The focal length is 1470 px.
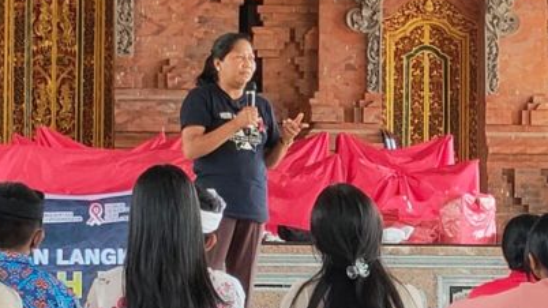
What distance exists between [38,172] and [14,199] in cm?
390

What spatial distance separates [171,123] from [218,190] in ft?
23.6

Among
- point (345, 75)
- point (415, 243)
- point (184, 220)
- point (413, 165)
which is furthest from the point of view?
point (345, 75)

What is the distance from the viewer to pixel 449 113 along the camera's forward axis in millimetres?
13720

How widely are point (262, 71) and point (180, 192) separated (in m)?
9.66

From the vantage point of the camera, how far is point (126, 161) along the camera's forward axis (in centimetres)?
841

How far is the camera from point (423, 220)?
9446 mm

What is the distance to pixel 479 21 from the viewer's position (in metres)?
13.7

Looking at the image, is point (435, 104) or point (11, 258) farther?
point (435, 104)

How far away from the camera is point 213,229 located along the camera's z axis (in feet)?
16.3

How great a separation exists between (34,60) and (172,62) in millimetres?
1307

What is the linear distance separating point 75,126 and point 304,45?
7.24ft

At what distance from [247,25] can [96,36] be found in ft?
4.74

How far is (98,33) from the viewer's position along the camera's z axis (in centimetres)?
1337

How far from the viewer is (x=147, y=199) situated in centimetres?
390

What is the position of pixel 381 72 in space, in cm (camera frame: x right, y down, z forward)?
(97, -73, 1328)

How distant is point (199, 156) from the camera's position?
218 inches

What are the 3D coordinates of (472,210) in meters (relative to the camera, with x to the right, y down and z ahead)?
(1.29, 0.37, 9.47)

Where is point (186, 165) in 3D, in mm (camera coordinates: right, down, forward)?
(-521, 70, 8782)

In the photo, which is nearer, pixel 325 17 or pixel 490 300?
pixel 490 300

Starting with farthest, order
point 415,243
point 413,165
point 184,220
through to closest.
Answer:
point 413,165 → point 415,243 → point 184,220

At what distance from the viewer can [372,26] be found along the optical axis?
13.3 meters

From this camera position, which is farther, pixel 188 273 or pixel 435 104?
pixel 435 104
